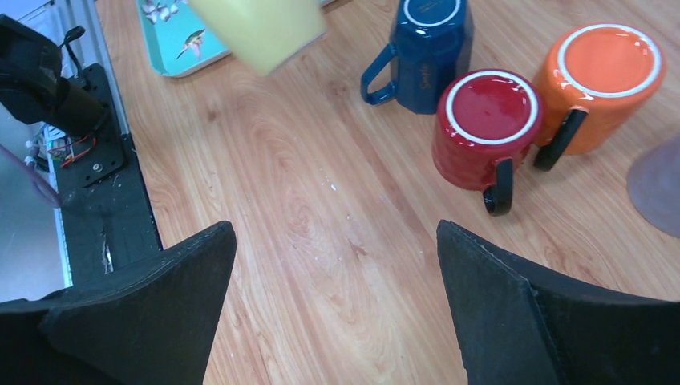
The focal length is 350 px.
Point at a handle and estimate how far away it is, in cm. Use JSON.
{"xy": [551, 151], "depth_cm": 29.2}
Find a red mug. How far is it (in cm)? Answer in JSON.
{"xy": [489, 111], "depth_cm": 27.9}
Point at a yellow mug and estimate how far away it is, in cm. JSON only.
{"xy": [265, 28], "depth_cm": 21.2}
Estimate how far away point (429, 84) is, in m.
0.333
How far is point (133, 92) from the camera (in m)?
0.495
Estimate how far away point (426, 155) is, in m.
0.368
